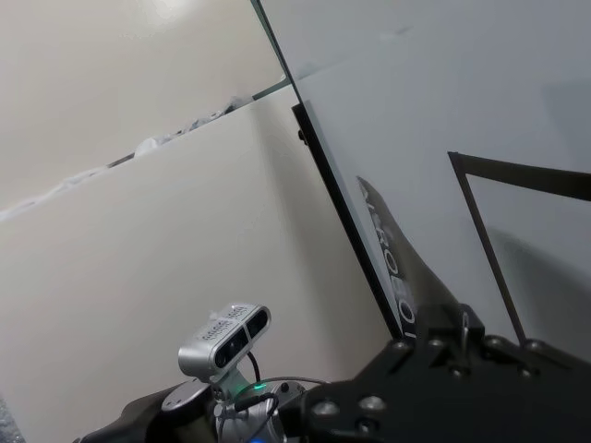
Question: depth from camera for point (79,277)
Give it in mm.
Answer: 1076 millimetres.

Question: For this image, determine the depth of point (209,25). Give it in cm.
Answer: 118.0 centimetres.

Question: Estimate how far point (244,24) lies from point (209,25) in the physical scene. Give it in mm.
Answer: 73 millimetres.

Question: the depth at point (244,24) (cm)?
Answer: 118.5 centimetres.

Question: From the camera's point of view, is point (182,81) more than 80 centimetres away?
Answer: Yes.

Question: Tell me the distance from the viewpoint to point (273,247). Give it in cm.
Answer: 110.7 centimetres.

